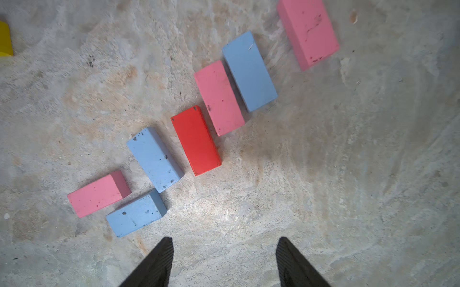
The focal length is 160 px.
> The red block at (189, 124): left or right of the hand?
Left
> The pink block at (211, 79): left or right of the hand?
Left
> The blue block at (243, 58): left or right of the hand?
Right
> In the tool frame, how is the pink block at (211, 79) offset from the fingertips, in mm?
Left: 12 mm; up: 76 mm; forward: 101 mm
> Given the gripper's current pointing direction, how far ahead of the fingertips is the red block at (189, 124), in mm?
Roughly 91 mm
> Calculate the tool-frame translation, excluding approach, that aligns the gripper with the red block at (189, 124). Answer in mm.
Left: 35 mm; up: 39 mm
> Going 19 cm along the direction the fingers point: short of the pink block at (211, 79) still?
No
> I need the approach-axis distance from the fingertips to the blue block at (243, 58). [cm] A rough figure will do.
Roughly 10 cm
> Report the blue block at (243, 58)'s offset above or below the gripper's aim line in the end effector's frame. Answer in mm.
Up: 93 mm
